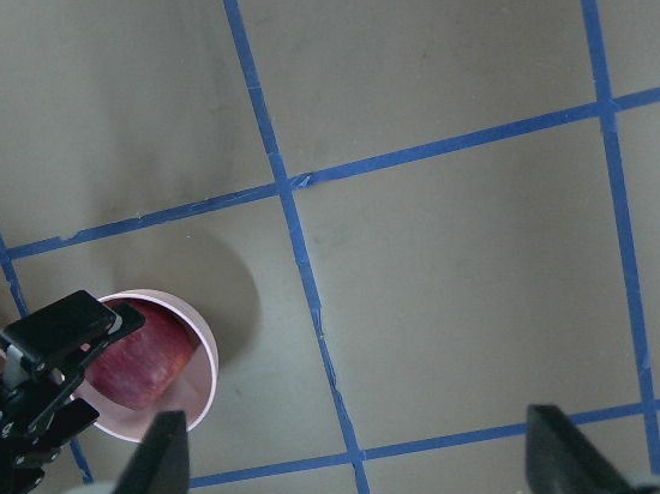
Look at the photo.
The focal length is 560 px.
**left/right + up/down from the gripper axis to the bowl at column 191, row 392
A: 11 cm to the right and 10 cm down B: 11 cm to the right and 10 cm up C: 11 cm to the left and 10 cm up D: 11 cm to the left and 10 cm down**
D

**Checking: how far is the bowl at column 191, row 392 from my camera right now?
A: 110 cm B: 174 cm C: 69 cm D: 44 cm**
D

